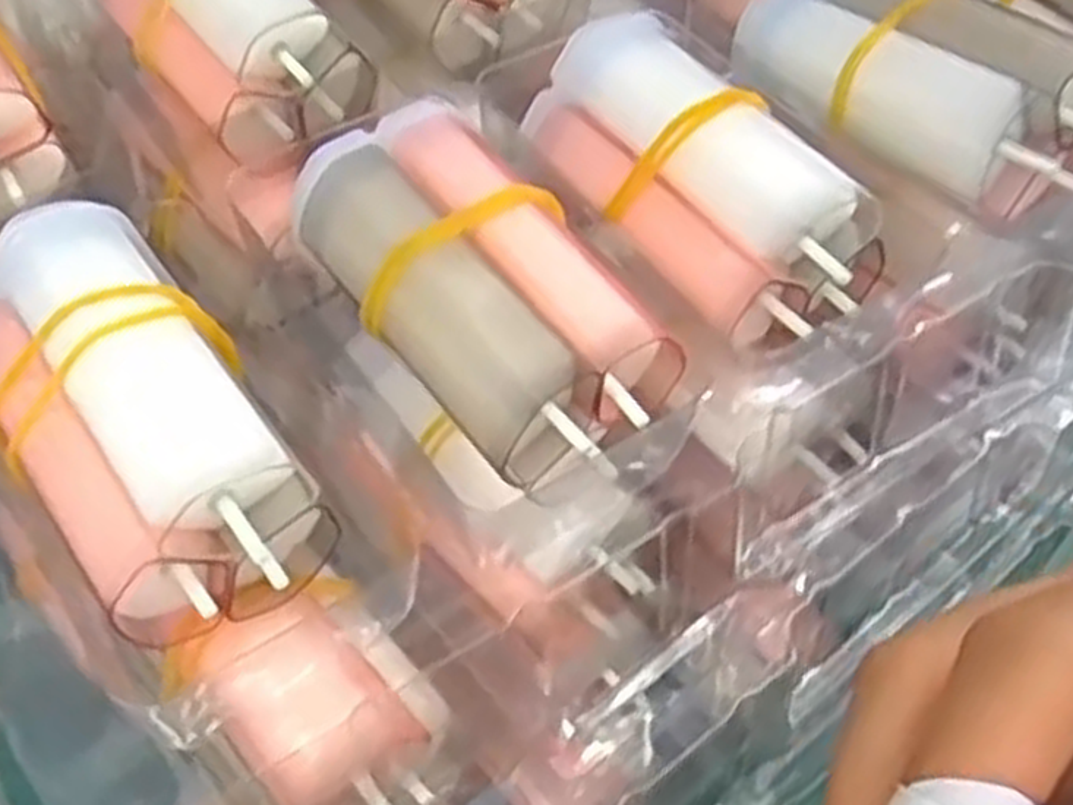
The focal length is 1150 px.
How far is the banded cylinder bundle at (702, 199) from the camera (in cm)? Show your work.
Endpoints: (561, 48), (858, 308)
Real size ~ 7.0 cm
Size in pixels = sqrt((858 - 561)**2 + (308 - 48)**2) = 395 px
Distance = focal length * real size / size in pixels = 1150 * 7.0 / 395 = 20.4 cm
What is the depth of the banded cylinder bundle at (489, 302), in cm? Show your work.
Endpoints: (353, 130), (601, 461)
Real size ~ 6.6 cm
Size in pixels = sqrt((601 - 353)**2 + (461 - 130)**2) = 414 px
Distance = focal length * real size / size in pixels = 1150 * 6.6 / 414 = 18.3 cm
